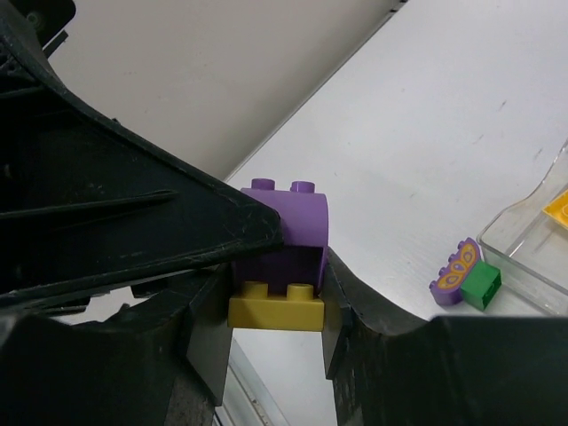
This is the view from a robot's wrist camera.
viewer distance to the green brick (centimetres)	29
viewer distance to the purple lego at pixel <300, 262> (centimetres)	12
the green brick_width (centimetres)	3
